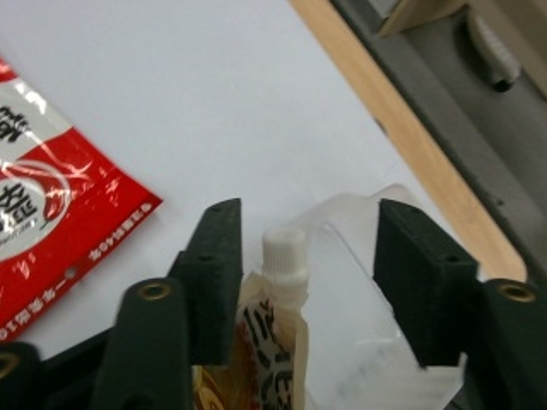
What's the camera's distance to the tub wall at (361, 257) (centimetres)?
33.9

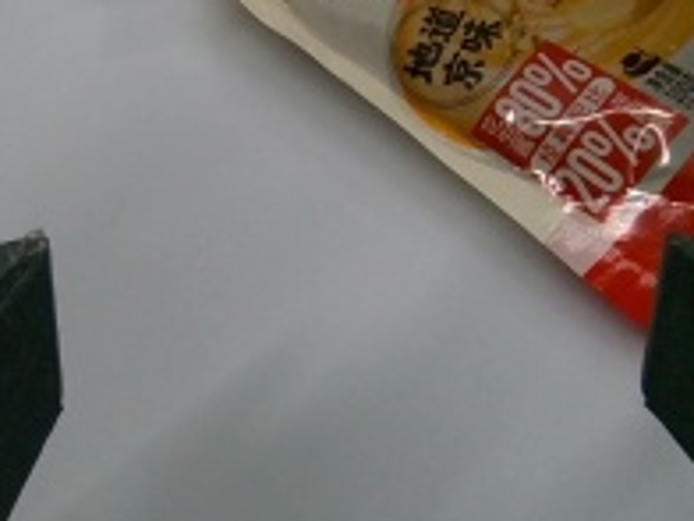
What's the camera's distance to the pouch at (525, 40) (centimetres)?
14.9

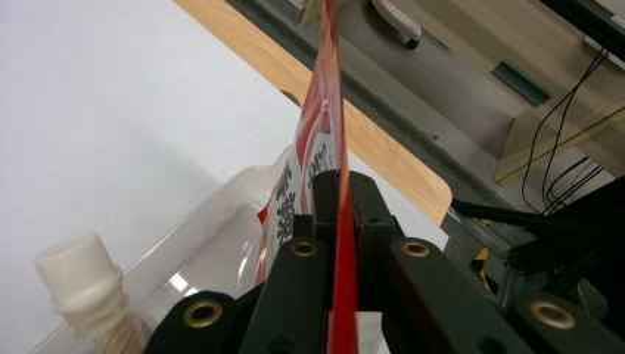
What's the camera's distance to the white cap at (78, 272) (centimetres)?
9.1

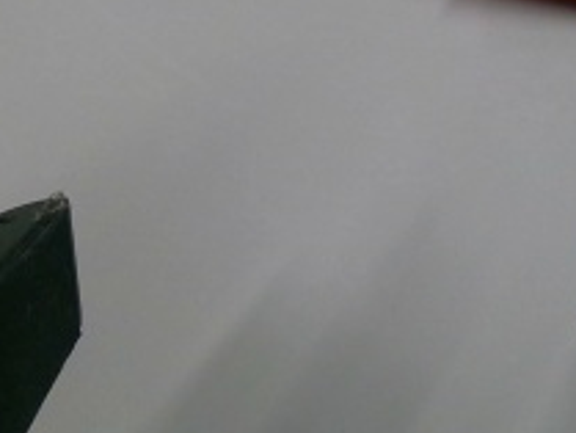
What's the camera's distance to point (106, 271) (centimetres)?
15.5

